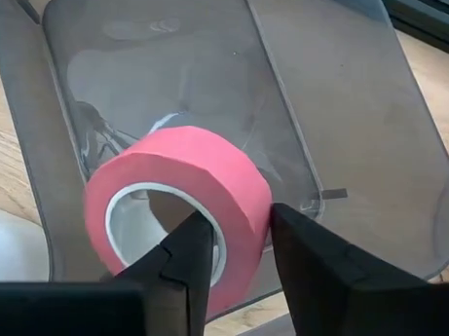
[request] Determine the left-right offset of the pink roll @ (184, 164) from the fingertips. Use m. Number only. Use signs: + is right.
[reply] -0.017
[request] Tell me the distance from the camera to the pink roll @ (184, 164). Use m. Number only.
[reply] 0.085
